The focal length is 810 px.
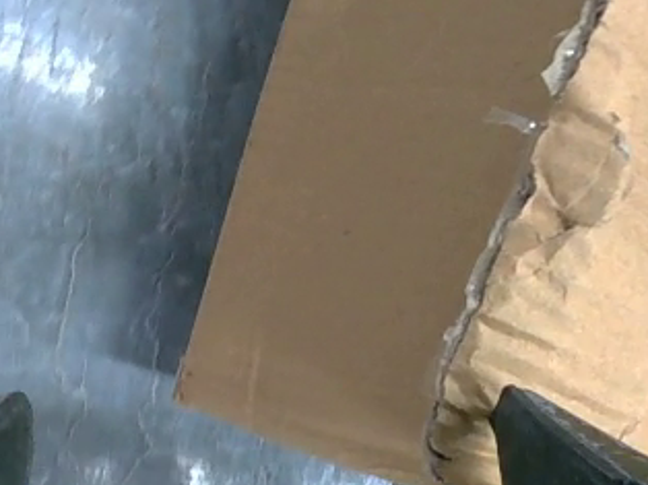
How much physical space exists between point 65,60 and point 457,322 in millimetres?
177

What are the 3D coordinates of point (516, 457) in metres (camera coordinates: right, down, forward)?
(0.033, 0.037, 0.138)

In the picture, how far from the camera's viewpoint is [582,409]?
0.169 meters

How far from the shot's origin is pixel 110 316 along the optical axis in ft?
0.916

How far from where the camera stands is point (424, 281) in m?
0.167

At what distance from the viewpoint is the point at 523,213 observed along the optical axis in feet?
0.518

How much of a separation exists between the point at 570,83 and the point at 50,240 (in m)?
0.179

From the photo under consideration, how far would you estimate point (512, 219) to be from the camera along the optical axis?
0.158 metres

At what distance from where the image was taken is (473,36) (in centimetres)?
17.9

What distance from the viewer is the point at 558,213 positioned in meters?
0.160

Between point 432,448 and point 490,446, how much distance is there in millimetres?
11

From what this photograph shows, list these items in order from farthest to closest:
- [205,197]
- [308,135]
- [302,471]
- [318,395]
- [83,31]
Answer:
[302,471], [205,197], [83,31], [308,135], [318,395]

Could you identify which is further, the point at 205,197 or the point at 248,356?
the point at 205,197

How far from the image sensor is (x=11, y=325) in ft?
0.857

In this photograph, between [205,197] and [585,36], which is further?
[205,197]

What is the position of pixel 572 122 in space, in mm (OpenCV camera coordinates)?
(47, -23, 161)

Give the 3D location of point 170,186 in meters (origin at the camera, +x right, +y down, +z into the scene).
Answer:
(-0.055, -0.020, 0.291)

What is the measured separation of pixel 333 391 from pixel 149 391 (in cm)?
13.2

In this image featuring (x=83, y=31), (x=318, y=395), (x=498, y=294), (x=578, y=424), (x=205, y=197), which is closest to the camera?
(x=578, y=424)

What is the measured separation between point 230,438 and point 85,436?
56 mm

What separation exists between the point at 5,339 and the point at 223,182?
0.097 m

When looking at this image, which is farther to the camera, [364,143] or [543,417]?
[364,143]

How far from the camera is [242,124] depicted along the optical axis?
0.306m
